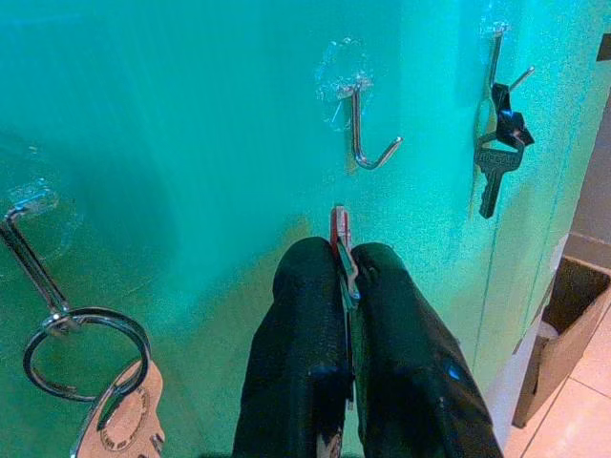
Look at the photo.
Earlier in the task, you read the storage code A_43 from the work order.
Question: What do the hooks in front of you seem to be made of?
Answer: They seem to be made of shiny metal.

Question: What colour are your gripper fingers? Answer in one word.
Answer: Black

Question: I need to know if the keys @ (340,238) is closer than 200 mm to the camera.
Answer: yes

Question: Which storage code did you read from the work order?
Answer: The code A_43.

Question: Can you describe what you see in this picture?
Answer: My dark gripper fingers are in front of a teal surface with metal hooks, some holding keys, and a box sits on a tiled floor off to the right.

Question: Depth reading at the empty hook @ (357,134)? Tell me briefly.
Answer: The depth of the empty hook @ (357,134) is 118 mm.

Question: Estimate how far from the lens the surface at (268,115) is. Tell me briefly.
Answer: The camera depth at the surface at (268,115) is 95 mm.

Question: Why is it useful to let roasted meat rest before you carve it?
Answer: Resting helps the meat keep its juices when it is cut.

